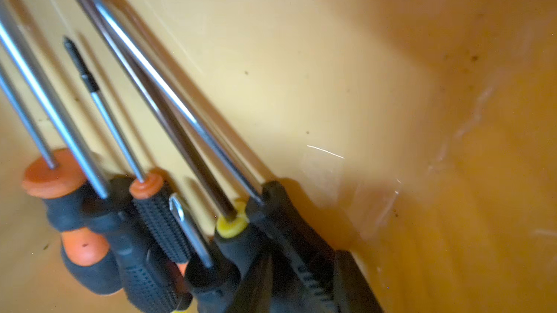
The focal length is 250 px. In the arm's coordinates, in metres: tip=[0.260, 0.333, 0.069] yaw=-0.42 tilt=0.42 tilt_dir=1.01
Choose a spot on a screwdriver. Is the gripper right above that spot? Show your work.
Screwdriver: at (55, 181)
Where the gripper would land: (305, 268)
Gap right in the image ≈ -0.094 m
Gap up in the image ≈ 0.030 m
Image right, in the arm's axes = (cos(yaw), sin(yaw)) = (cos(-0.42), sin(-0.42)) = (0.913, -0.408)
Image up, in the arm's axes = (-sin(yaw), cos(yaw)) = (0.408, 0.913)
Move = gap right * image right + gap up * image up = -0.094 * (0.913, -0.408) + 0.030 * (0.408, 0.913) = (-0.074, 0.066) m
Goal = tip + move = (0.260, 0.333) + (-0.074, 0.066) = (0.186, 0.399) m
Length of the move = sqrt((-0.074)^2 + 0.066^2) = 0.099 m
Lined up (within 0.02 m)? 0.099 >= 0.02, so no
